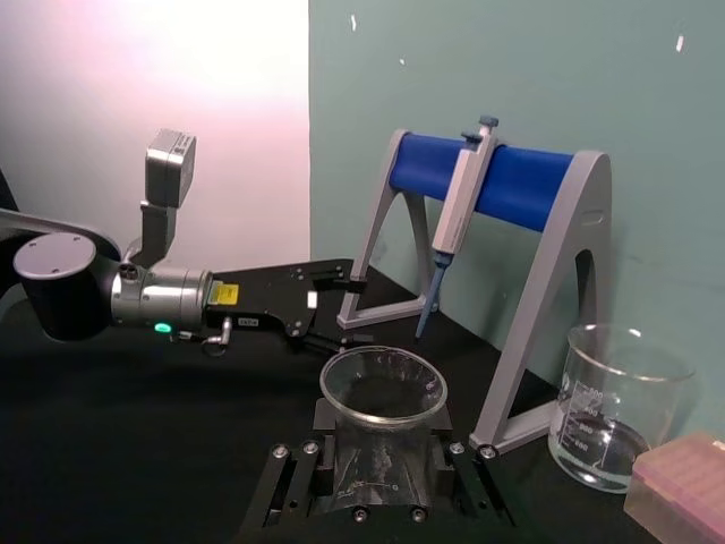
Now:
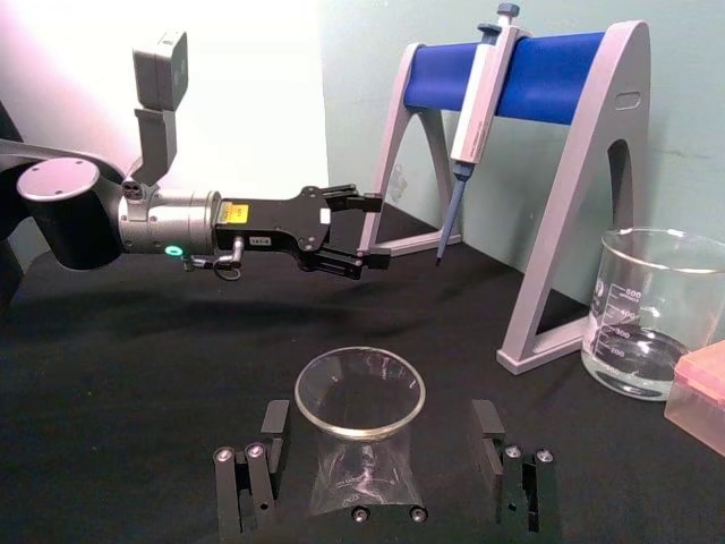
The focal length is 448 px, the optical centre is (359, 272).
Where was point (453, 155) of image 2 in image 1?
[435, 244]
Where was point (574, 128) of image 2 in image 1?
[546, 236]
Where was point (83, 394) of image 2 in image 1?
[57, 470]
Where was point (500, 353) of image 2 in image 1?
[472, 437]
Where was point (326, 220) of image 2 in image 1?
[313, 304]
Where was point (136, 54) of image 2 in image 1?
[149, 160]
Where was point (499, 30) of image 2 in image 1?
[480, 139]
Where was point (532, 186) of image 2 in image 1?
[506, 268]
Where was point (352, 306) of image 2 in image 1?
hidden
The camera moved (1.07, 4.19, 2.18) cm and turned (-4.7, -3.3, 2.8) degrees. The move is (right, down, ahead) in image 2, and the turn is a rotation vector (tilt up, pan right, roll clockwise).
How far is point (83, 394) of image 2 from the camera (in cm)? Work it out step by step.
Same point in image 1: (57, 470)
Lens distortion: small
Without the rotation = (57, 470) rotated by (4.7, 3.3, -2.8) degrees = (110, 434)
Parallax in y = 434 - 394 = 40 px
Pixels from centre = 434 - 272 = 162 px
Depth = (focal length * move down - pixels from centre * move ahead) / parallax = (448 * 4.19 - 162 * 2.18) / 40 = (1877.12 - 353.16) / 40 = 1523.96 / 40 = 38.1 cm
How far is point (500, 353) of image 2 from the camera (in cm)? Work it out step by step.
Same point in image 1: (472, 437)
Lens distortion: small
Without the rotation = (472, 437) rotated by (4.7, 3.3, -2.8) degrees = (504, 393)
Parallax in y = 393 - 353 = 40 px
Pixels from centre = 393 - 272 = 121 px
Depth = (focal length * move down - pixels from centre * move ahead) / parallax = (448 * 4.19 - 121 * 2.18) / 40 = (1877.12 - 263.78) / 40 = 1613.34 / 40 = 40.3 cm
